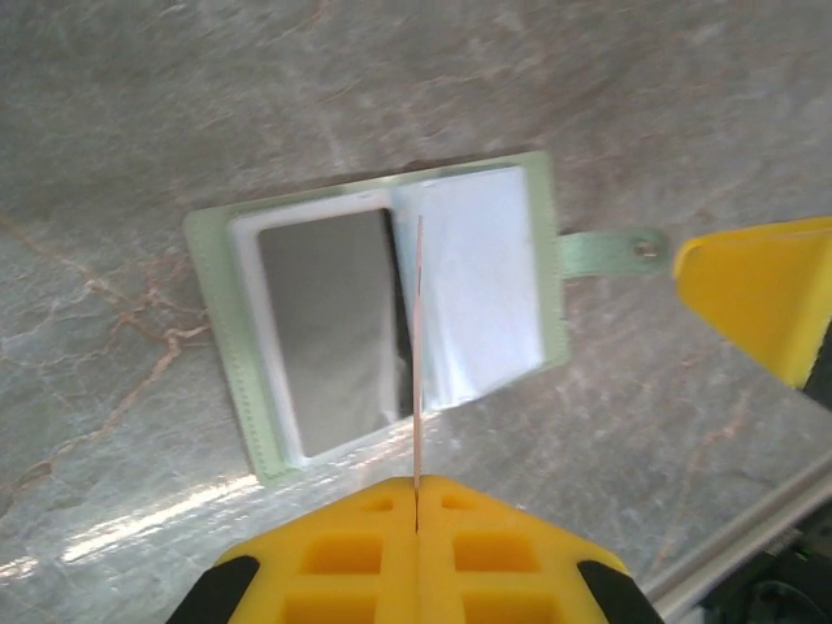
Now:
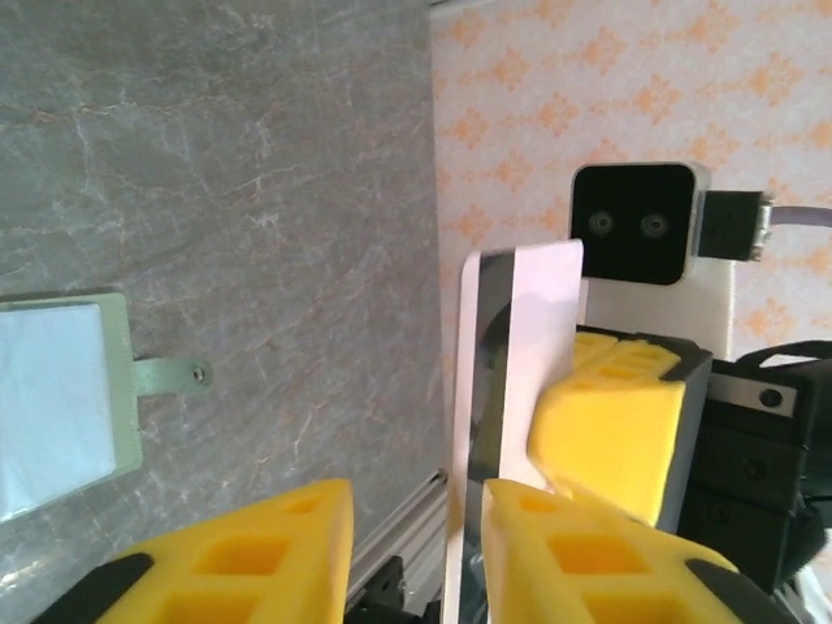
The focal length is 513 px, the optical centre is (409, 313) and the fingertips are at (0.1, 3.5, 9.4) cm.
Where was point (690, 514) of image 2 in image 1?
out of view
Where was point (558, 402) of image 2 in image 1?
out of view
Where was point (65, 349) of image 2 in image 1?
[494, 221]
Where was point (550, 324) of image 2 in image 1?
out of view
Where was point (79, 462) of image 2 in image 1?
[510, 351]
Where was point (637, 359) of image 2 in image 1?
out of view
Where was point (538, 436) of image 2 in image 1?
out of view
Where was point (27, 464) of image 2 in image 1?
[467, 350]
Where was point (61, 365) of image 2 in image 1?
[491, 241]
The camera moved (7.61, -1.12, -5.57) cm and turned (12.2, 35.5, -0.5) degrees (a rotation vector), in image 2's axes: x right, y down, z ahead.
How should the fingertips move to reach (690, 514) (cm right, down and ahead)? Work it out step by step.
In image 1: out of view, so can't triangulate
Depth by eye ≈ 15.9 cm
Right of the camera = (x - centre x) * depth / focal length = (690 - 409) * 15.9 / 513 = 8.7 cm
Down from the camera = (y - centre y) * depth / focal length = (514 - 313) * 15.9 / 513 = 6.2 cm
From the fingertips = (right, down, depth) - fingertips = (8.7, 6.2, 15.9) - (0.1, 3.5, 9.4) = (8.6, 2.7, 6.5) cm
Between the fingers? no
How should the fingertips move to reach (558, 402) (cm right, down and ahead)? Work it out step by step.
In image 1: out of view, so can't triangulate
Depth by eye ≈ 11.2 cm
Right of the camera = (x - centre x) * depth / focal length = (558 - 409) * 11.2 / 513 = 3.3 cm
Down from the camera = (y - centre y) * depth / focal length = (402 - 313) * 11.2 / 513 = 1.9 cm
From the fingertips = (right, down, depth) - fingertips = (3.3, 1.9, 11.2) - (0.1, 3.5, 9.4) = (3.2, -1.6, 1.8) cm
Between the fingers? no
